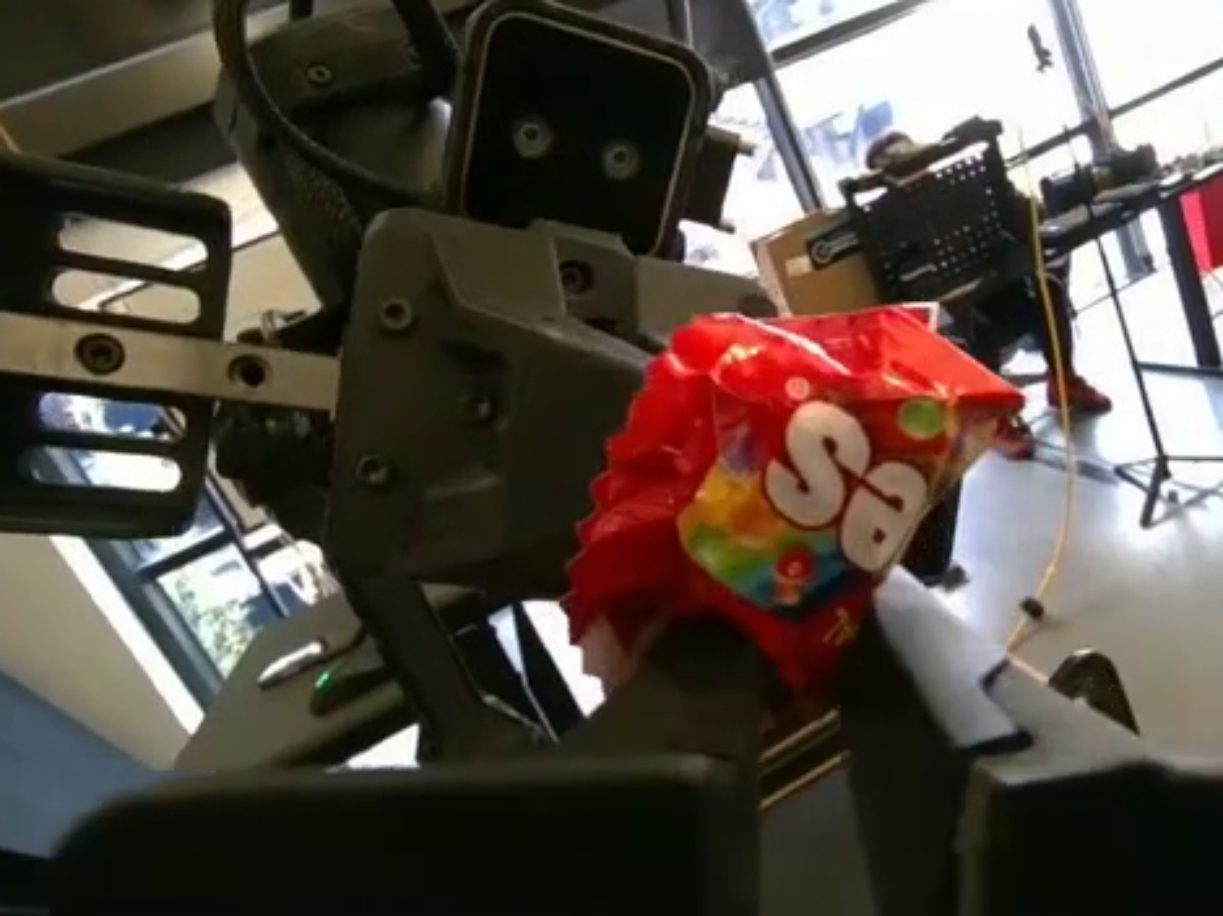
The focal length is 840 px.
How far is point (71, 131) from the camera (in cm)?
280.9
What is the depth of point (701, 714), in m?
0.064
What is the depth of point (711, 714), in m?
0.064
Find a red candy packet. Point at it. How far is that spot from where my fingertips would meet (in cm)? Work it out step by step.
Where the fingertips would meet: at (813, 590), depth ≈ 10.9 cm
Red candy packet: at (810, 420), depth ≈ 7.8 cm
Forward = object depth - fingertip depth = 7.8 - 10.9 = -3.1 cm
Right of the fingertips ≈ -0.3 cm
Down from the fingertips ≈ -2.1 cm
Distance = sqrt(forward^2 + right^2 + down^2) = sqrt((-3.1)^2 + (-0.3)^2 + (-2.1)^2) = 3.8 cm
